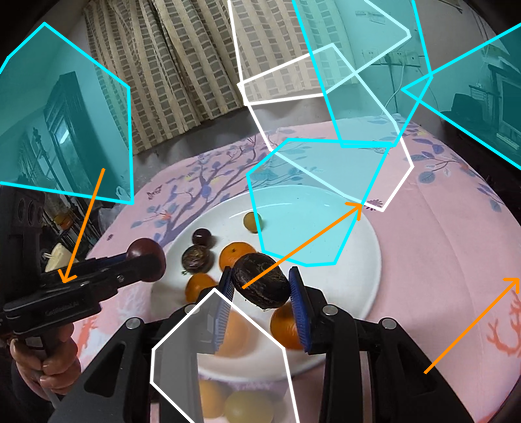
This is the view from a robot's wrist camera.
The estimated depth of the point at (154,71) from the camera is 71.1 centimeters.
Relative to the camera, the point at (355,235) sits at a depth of 19.6 centimeters.
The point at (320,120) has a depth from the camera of 91.0 centimeters.
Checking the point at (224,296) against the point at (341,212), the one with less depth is the point at (224,296).
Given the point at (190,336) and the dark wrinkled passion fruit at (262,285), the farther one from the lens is the dark wrinkled passion fruit at (262,285).
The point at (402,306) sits 13.4 centimeters from the camera.
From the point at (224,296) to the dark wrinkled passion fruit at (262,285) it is 2.2 centimeters.
